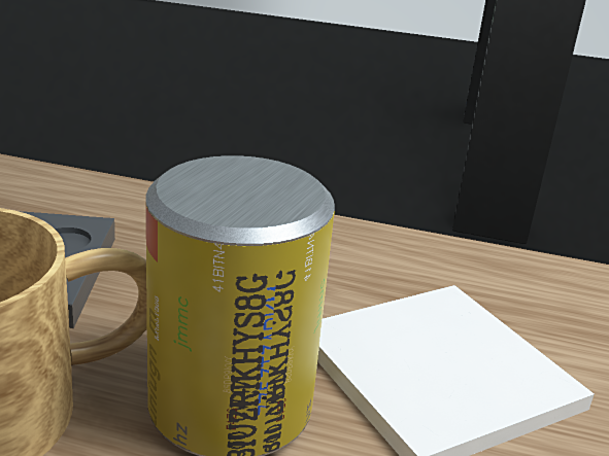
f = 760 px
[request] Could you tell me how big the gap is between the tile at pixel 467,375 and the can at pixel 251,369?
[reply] About 17 millimeters
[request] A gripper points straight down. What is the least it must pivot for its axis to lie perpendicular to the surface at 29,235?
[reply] About 90 deg
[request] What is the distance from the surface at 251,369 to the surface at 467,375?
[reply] About 125 millimeters
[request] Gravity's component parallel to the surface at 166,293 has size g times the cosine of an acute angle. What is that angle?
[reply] About 0 deg
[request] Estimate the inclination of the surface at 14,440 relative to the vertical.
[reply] About 1 deg
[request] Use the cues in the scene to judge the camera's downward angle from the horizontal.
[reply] About 28 deg
